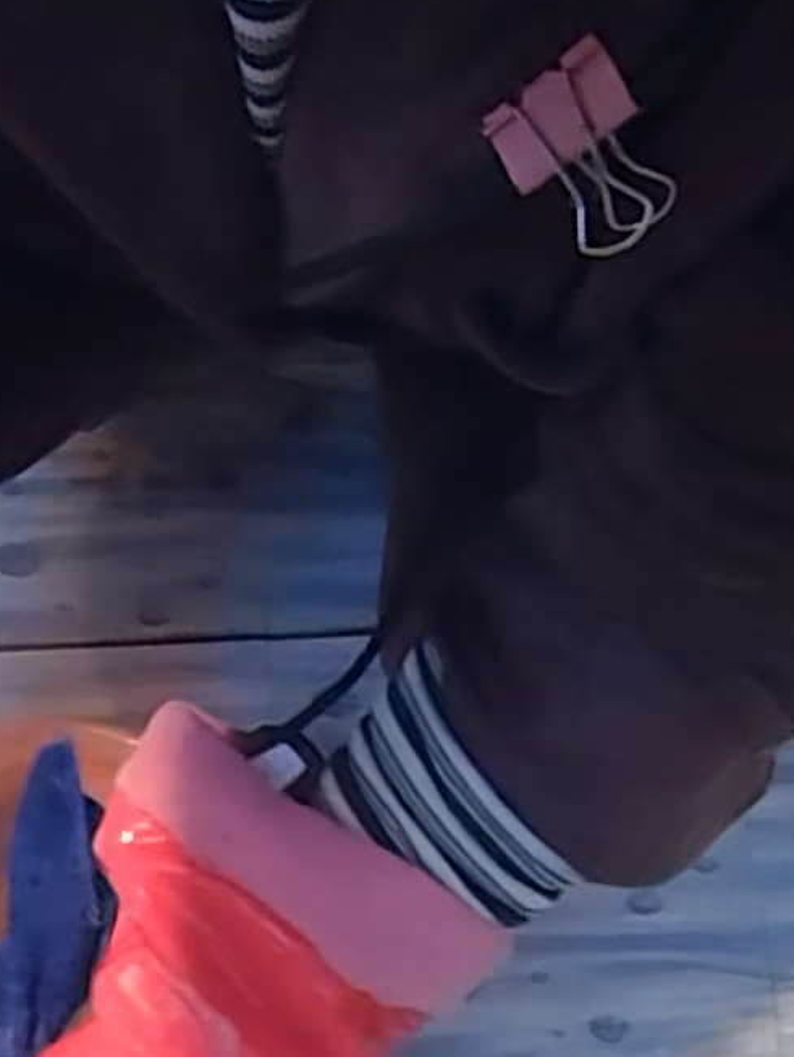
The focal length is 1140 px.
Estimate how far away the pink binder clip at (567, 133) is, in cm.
20.2
